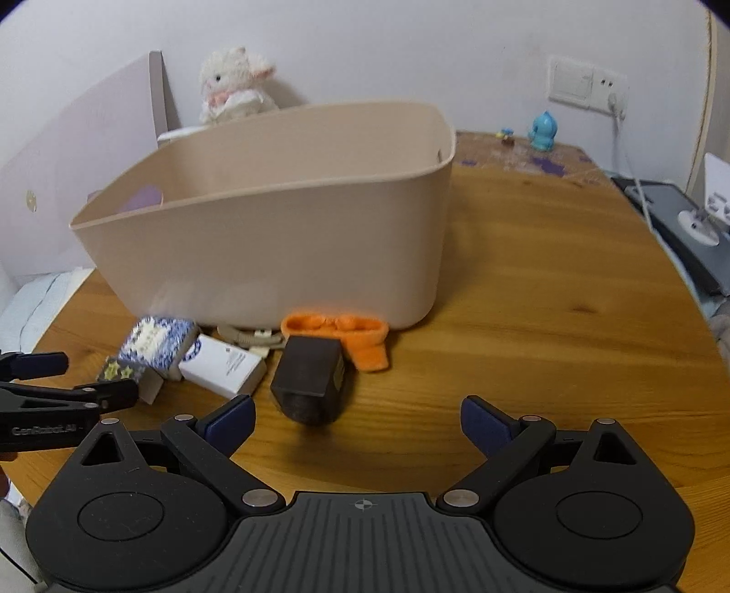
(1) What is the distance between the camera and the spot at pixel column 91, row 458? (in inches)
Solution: The spot at pixel column 91, row 458 sits about 2.5 in away.
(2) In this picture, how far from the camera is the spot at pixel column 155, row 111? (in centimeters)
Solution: The camera is 54.1 cm from the spot at pixel column 155, row 111.
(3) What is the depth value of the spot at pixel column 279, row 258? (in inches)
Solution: Roughly 7.2 in.
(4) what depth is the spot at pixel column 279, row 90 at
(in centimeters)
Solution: Depth: 55.6 cm.
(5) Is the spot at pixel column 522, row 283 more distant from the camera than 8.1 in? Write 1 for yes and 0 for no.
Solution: 1
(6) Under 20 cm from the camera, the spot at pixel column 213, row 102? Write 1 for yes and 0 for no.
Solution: 0
